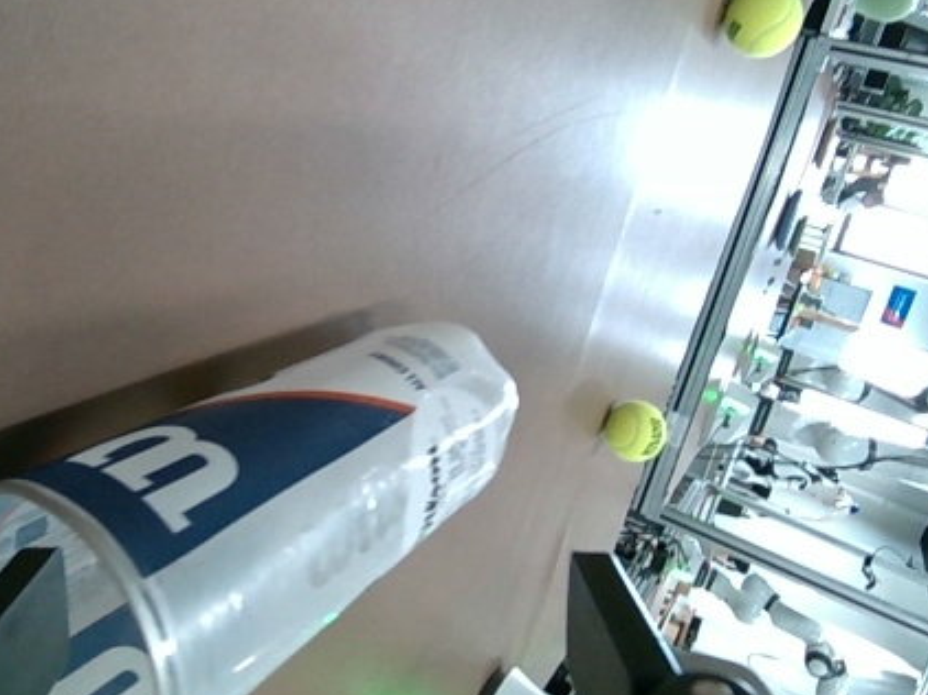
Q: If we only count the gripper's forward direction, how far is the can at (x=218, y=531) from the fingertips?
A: 34 millimeters
